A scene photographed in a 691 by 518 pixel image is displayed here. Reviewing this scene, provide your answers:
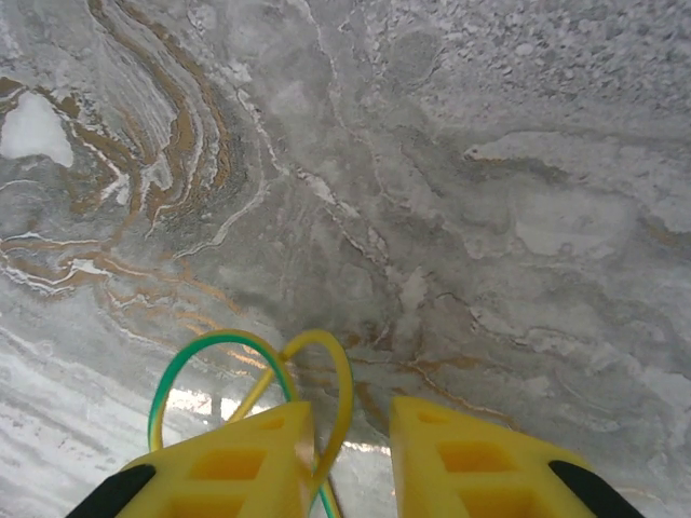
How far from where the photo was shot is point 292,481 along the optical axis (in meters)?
0.067

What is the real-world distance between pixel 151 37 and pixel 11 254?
7.0 cm

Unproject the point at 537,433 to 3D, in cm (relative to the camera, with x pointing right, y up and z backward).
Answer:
(4.5, -4.1, -9.8)

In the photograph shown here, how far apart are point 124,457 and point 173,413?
2.1cm

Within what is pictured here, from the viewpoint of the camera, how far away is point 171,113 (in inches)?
4.02

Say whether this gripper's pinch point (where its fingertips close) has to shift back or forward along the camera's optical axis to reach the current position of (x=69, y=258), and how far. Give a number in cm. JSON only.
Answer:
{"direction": "forward", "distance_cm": 1.8}

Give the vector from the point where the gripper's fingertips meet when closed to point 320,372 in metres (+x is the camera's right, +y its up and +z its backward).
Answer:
(-0.008, 0.007, -0.011)

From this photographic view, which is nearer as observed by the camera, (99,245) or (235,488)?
(235,488)

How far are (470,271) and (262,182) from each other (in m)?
0.053

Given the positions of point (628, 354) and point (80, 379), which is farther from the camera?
point (80, 379)

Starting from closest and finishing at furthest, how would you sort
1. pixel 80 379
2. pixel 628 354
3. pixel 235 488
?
pixel 235 488 < pixel 628 354 < pixel 80 379

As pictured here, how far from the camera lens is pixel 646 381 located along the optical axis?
9.3cm

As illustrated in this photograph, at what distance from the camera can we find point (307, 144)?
0.098m

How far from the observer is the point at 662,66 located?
0.085 metres

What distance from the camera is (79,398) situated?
0.116 m

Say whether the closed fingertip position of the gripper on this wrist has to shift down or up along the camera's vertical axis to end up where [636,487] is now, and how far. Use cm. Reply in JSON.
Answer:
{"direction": "down", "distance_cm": 1.7}

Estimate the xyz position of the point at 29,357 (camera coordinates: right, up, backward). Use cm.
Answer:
(-8.9, -2.7, -11.7)

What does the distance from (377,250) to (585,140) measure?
0.166 ft

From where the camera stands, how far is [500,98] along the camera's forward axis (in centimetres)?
9.1

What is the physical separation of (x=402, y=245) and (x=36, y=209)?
0.317 ft

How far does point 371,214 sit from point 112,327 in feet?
0.246

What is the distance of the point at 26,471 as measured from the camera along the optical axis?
4.77 inches

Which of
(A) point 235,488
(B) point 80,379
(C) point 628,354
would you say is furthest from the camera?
(B) point 80,379

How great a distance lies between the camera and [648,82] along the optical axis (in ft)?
0.282

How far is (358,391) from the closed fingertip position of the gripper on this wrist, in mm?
11

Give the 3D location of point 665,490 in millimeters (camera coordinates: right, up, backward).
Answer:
(72, -52, -95)
